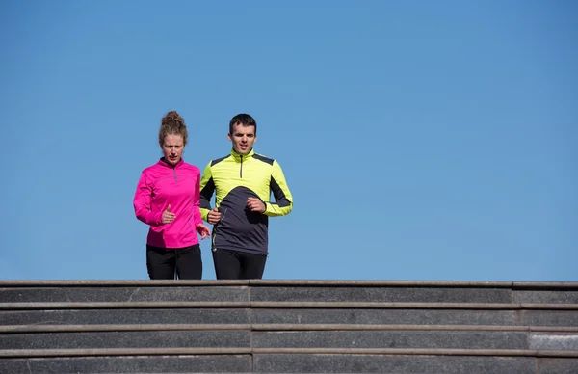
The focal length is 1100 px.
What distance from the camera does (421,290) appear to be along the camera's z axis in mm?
10008

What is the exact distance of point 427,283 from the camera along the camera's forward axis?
9.98m

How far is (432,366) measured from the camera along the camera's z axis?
955cm

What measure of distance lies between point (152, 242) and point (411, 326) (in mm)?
2801

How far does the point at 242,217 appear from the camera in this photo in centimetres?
1105

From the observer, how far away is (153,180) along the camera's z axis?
11.0m

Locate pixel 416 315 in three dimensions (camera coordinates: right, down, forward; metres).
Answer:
(1.15, 1.15, 9.88)

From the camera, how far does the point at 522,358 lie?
9.64m

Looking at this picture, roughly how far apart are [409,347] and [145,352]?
7.55ft

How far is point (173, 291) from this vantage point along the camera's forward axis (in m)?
9.86

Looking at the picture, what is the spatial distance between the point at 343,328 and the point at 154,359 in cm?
166

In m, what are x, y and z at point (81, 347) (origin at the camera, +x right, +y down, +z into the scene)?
(-1.80, 1.39, 9.52)

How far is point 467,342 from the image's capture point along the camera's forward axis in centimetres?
973

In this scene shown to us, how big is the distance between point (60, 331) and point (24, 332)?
1.01 ft

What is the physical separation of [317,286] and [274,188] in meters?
1.78

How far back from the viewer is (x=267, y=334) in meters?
9.57

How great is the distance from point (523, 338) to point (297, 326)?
204 cm

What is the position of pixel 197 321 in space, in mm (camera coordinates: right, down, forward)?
(-814, 1189, 9734)
